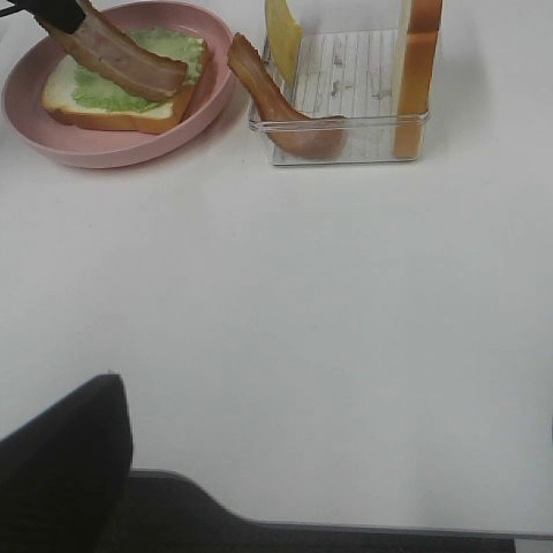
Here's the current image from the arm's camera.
Prompt: If this image were projected onto a see-through screen, is the bacon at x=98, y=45 on the left or right for viewers on the projector's side?
Response: left

Prompt: If the goal is to get the bacon farther from the photo's vertical midline, should I tap its right or left side?
Response: right

